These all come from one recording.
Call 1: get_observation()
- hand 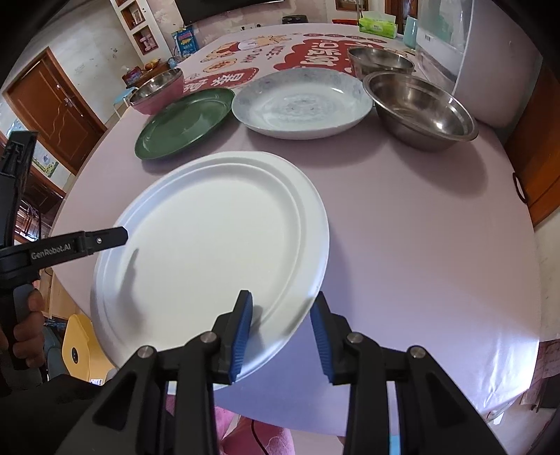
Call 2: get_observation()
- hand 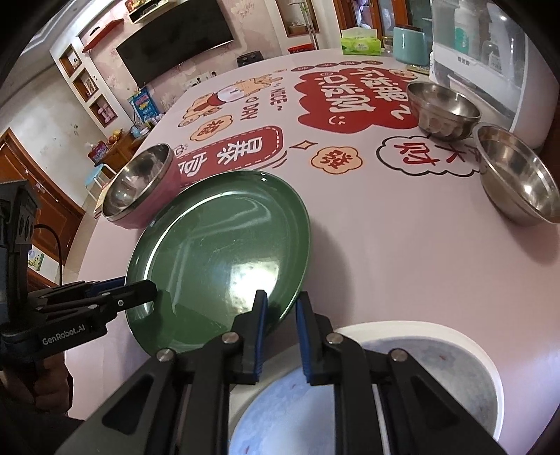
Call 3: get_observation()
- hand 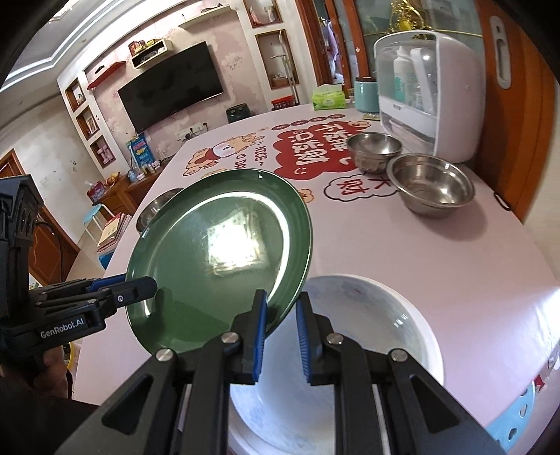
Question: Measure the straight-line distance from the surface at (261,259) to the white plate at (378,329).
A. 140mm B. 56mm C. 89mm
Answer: A. 140mm

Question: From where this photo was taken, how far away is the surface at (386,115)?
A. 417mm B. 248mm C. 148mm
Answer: A. 417mm

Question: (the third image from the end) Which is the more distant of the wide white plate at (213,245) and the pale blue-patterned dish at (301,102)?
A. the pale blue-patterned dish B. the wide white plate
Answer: A. the pale blue-patterned dish

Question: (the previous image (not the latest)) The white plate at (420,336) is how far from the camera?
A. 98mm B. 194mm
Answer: A. 98mm

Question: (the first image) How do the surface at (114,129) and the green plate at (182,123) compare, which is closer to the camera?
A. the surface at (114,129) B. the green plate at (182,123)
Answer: B. the green plate at (182,123)

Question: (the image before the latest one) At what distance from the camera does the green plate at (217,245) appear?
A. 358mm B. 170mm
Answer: B. 170mm

